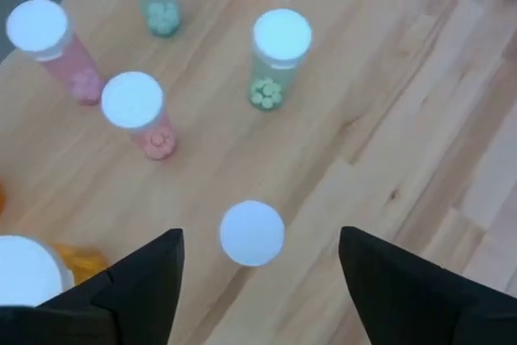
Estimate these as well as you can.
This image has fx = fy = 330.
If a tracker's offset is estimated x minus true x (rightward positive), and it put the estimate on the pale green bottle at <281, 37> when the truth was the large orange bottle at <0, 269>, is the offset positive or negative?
positive

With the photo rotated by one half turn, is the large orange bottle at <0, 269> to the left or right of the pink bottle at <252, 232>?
right

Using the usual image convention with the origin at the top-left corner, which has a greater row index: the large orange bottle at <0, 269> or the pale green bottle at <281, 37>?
the large orange bottle

